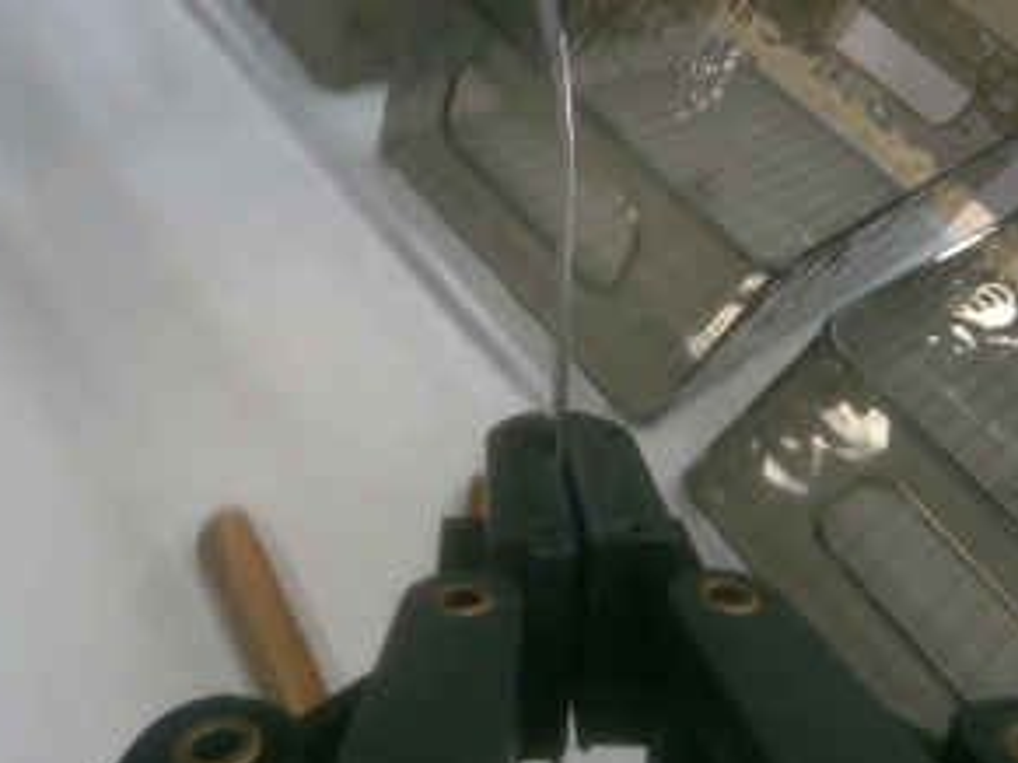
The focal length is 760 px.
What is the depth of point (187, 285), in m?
0.231
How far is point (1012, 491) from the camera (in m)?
0.285
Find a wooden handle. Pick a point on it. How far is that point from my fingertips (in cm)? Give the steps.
Where the fingertips would meet: at (545, 464), depth ~ 11.2 cm
Wooden handle: at (232, 551), depth ~ 17.3 cm
Forward = object depth - fingertip depth = 17.3 - 11.2 = 6.1 cm
Right of the fingertips ~ -6.6 cm
Down from the fingertips ~ 2.3 cm
Straight-line distance = sqrt(forward**2 + right**2 + down**2) = sqrt(6.1**2 + (-6.6)**2 + 2.3**2) = 9.3 cm
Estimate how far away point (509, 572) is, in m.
0.078
